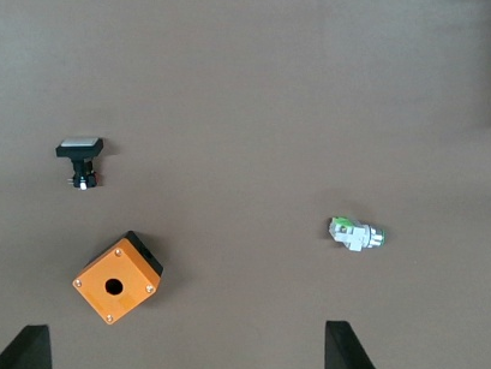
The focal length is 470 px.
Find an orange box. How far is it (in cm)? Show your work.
Pixel: (121, 278)
Edge pixels: (90, 304), (151, 253)
Size in pixels = √((151 - 90)² + (304 - 253)²) = 80 px
True size ≈ 9.5 cm
Distance = focal length · true size / size in pixels = 470 · 9.5 / 80 = 55.8 cm
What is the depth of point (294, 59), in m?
0.561
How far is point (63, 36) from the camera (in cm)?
56.5
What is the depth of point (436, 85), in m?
0.563
